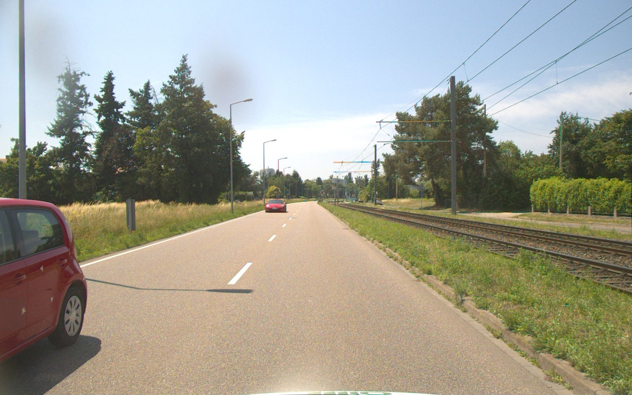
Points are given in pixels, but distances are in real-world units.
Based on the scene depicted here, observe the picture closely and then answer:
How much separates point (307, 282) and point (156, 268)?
377 centimetres

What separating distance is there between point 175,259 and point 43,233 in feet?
25.2

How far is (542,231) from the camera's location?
23.0 meters

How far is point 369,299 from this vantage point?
814cm

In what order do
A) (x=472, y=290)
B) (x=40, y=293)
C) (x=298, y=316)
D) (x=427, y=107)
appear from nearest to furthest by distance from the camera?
(x=40, y=293)
(x=298, y=316)
(x=472, y=290)
(x=427, y=107)

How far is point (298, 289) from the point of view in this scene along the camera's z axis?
892 cm

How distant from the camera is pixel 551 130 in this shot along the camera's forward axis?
2504 inches

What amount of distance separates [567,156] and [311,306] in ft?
202

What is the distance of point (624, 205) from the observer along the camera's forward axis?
33.1 m

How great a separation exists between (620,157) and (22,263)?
1185 inches

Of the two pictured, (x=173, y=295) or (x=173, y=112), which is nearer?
(x=173, y=295)

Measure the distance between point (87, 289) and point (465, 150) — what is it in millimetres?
59552

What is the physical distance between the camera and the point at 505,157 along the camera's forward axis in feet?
208

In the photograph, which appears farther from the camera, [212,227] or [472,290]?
[212,227]

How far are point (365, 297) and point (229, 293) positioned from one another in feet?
7.09

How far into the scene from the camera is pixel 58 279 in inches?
197

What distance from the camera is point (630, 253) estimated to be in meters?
14.3

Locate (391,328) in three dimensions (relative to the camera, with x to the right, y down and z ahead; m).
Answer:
(0.83, 1.51, 6.29)

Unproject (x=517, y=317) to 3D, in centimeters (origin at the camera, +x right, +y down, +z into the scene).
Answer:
(215, 129, 582)

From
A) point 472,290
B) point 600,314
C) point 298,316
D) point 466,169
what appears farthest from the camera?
point 466,169

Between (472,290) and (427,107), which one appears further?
(427,107)

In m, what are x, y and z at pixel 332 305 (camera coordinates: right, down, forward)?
(0.17, 1.54, 7.71)

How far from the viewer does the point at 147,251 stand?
14860 mm
